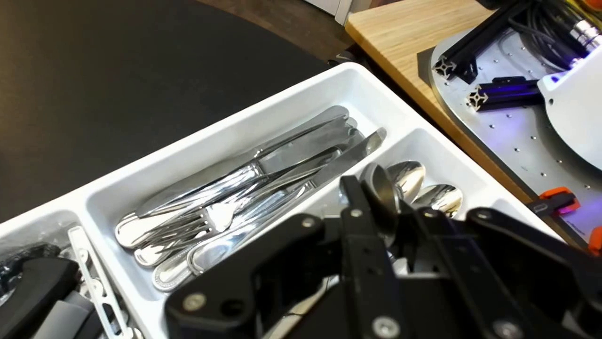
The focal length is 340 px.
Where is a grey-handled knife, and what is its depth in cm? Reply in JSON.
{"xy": [191, 184], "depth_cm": 27.5}
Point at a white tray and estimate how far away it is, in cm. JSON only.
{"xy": [345, 86], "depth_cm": 35.9}
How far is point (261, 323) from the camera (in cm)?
9.2
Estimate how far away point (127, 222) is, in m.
0.252
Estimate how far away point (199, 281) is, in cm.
9.3
